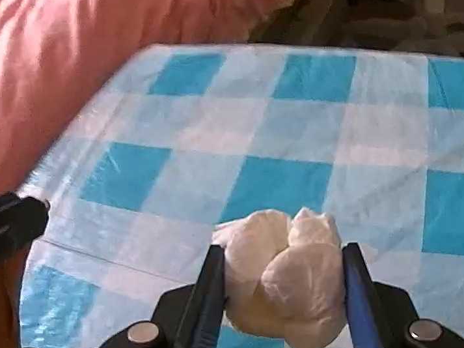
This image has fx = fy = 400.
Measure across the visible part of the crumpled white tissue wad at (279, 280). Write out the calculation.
Real span ≈ 4.0 cm
Endpoints: (274, 209), (284, 341)
Span in the image = √((284 − 274)² + (341 − 209)²) = 132 px
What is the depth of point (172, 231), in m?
0.23
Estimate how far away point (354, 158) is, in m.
0.24
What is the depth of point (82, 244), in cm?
22.6
